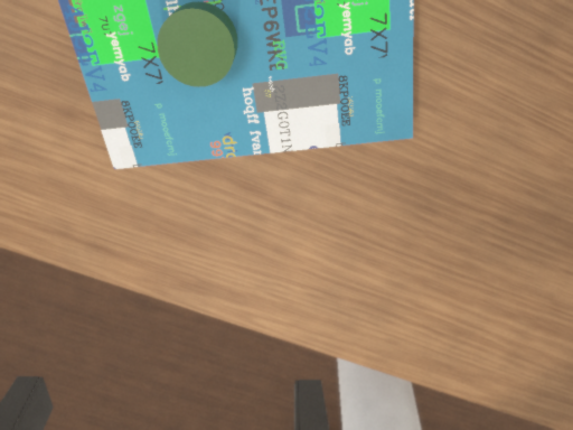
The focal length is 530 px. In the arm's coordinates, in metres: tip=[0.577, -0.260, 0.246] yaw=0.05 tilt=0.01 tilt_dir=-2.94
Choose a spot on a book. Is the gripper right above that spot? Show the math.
Book: pixel (269, 86)
Where the gripper would land: (252, 72)
Error right in the image ≈ 0.011 m
Error up in the image ≈ -0.010 m
Image right, in the arm's axes = (cos(yaw), sin(yaw)) = (cos(0.05), sin(0.05)) = (0.999, 0.050)
Image up, in the arm's axes = (-sin(yaw), cos(yaw)) = (-0.050, 0.999)
Move = error right × image right + error up × image up = 0.011 × (0.999, 0.050) + (-0.010) × (-0.050, 0.999) = (0.011, -0.009) m
New position = tip + move = (0.577, -0.260) + (0.011, -0.009) = (0.588, -0.269) m
Distance to move = √(0.011² + (-0.009)²) = 0.014 m
Lined up (within 0.02 m)? 0.014 < 0.02, so yes
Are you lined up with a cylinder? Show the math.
Cylinder: pixel (197, 44)
Where the gripper would land: (252, 72)
Error right in the image ≈ -0.032 m
Error up in the image ≈ 0.024 m
Image right, in the arm's axes = (cos(yaw), sin(yaw)) = (cos(0.05), sin(0.05)) = (0.999, 0.050)
Image up, in the arm's axes = (-sin(yaw), cos(yaw)) = (-0.050, 0.999)
Move = error right × image right + error up × image up = -0.032 × (0.999, 0.050) + 0.024 × (-0.050, 0.999) = (-0.033, 0.022) m
New position = tip + move = (0.577, -0.260) + (-0.033, 0.022) = (0.544, -0.238) m
Distance to move = √((-0.033)² + 0.022²) = 0.040 m
Lined up (within 0.02 m)? 0.040 ≥ 0.02, so no
